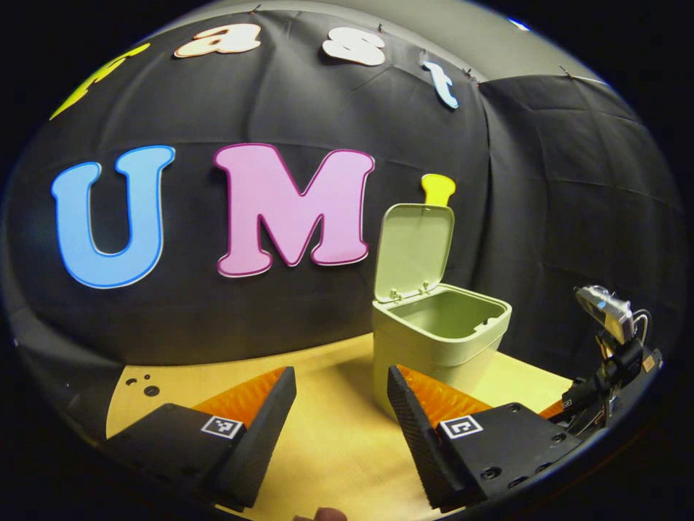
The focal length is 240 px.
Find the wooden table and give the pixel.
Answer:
(324, 449)

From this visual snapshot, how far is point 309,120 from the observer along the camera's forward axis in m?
0.430

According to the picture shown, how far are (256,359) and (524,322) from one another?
0.993 m

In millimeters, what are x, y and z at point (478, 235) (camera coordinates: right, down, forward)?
(520, -114, 804)

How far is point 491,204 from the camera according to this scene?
791 mm

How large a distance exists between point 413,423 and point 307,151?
0.522 metres

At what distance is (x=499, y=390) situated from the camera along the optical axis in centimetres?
37.9

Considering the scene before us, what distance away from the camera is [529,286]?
2.300ft

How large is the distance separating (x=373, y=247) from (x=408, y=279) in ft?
0.604

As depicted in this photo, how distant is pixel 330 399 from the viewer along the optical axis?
0.426 m

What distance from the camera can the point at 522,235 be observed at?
2.348 ft

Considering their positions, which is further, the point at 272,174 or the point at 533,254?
the point at 533,254

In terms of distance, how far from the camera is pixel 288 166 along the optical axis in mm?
435

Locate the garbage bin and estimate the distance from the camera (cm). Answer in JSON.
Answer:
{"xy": [436, 340], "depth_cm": 25.4}

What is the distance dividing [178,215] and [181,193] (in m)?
0.048

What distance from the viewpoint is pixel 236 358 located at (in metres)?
0.508

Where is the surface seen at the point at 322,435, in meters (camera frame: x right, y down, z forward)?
(-0.043, 0.372, 0.315)

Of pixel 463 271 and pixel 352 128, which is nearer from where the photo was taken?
pixel 352 128

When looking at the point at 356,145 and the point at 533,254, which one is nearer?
the point at 356,145
